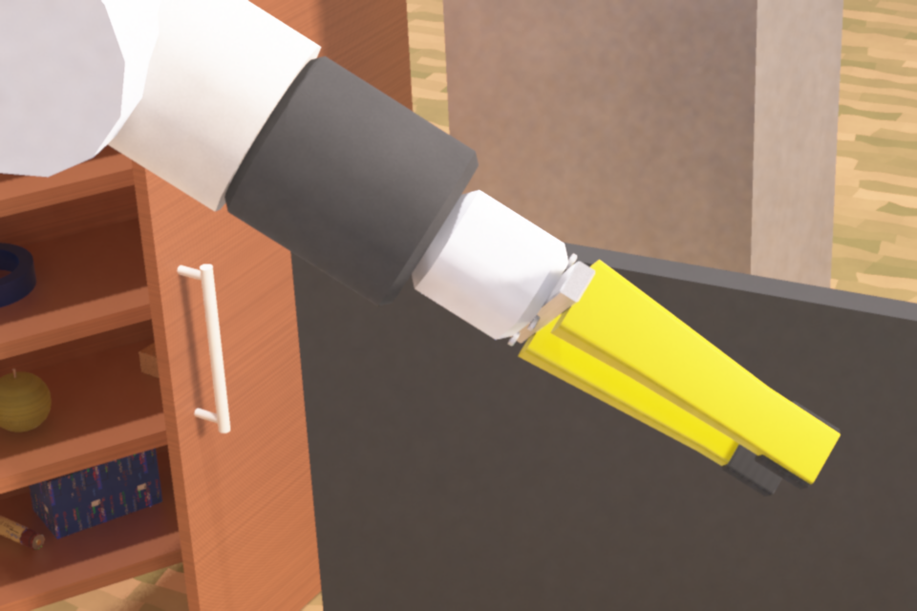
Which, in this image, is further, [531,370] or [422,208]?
[531,370]

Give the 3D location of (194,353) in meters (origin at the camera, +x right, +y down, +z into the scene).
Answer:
(-0.237, 0.043, 1.918)

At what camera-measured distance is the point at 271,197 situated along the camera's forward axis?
0.612 m

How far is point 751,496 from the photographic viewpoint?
1.284 meters

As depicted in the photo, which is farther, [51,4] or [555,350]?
[555,350]

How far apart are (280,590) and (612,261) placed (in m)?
0.966

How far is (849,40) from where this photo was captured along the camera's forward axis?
3.472 metres

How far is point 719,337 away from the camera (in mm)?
1242

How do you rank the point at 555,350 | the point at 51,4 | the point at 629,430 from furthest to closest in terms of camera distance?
the point at 629,430, the point at 555,350, the point at 51,4

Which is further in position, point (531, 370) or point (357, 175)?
point (531, 370)

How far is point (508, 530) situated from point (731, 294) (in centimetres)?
25.0

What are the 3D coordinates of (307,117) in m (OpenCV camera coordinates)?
(-0.043, -0.053, 0.607)

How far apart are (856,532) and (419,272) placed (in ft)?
2.268

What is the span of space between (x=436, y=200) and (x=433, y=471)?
0.787m

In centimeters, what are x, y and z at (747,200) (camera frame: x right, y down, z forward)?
(24.4, -8.8, 180.0)

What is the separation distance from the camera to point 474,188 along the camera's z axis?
1916 mm

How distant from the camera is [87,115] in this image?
0.597 m

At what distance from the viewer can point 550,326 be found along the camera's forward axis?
0.657 metres

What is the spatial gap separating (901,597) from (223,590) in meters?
0.921

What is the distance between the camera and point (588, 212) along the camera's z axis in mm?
1874

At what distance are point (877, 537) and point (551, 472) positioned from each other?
0.209 m

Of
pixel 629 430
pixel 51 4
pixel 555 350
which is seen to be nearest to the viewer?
pixel 51 4

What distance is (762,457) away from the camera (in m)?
0.617
